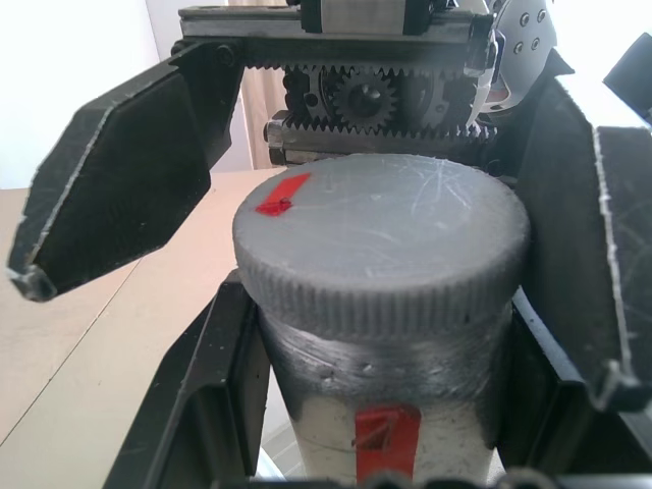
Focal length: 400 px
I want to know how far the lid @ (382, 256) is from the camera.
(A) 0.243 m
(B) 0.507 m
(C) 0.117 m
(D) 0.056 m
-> D
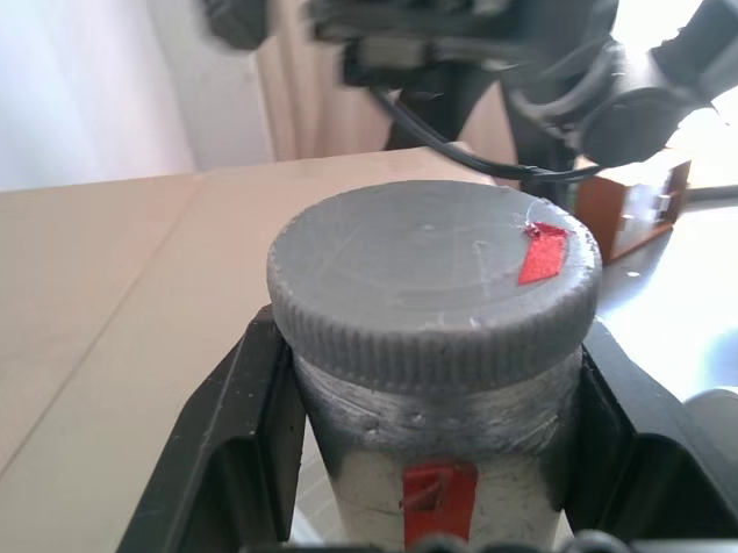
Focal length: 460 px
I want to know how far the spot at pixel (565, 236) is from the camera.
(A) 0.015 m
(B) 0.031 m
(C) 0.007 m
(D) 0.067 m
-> D
